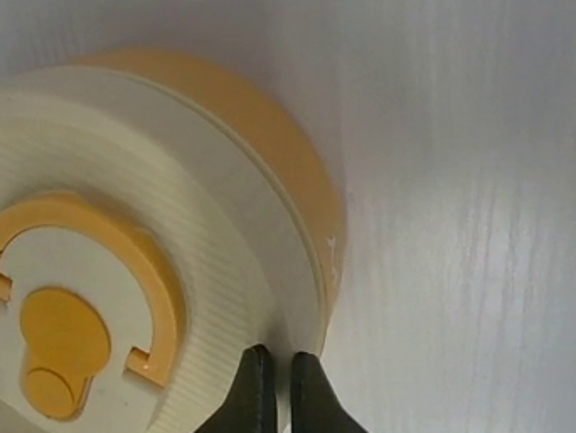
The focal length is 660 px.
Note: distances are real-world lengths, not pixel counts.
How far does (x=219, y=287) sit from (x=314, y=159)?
0.062m

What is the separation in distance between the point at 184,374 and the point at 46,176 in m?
0.054

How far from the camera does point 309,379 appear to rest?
11.9cm

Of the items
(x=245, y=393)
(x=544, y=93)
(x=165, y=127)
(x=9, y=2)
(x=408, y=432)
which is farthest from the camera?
(x=408, y=432)

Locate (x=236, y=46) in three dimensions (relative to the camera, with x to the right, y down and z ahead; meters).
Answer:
(-0.014, -0.047, 0.188)

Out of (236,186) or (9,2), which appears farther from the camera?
(9,2)

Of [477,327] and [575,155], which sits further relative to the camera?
[477,327]

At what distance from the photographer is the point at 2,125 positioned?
14.2cm

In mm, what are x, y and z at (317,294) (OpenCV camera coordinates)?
(7, 18, 153)

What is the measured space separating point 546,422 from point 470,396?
0.085 ft

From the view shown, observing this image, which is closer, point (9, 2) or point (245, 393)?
point (245, 393)

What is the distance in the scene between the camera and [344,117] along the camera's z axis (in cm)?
18.8

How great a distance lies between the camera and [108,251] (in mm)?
141

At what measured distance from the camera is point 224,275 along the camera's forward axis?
0.455ft

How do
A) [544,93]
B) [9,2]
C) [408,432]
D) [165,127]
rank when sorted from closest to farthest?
[165,127]
[544,93]
[9,2]
[408,432]

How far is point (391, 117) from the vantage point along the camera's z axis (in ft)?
0.606

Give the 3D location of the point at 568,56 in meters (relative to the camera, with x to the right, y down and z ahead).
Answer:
(0.070, -0.040, 0.167)

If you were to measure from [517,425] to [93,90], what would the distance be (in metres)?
0.169

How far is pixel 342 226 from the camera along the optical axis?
0.197 m

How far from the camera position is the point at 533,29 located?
167 mm

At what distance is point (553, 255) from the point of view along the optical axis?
0.188 metres

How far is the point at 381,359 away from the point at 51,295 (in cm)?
11.3

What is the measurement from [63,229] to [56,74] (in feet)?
0.113
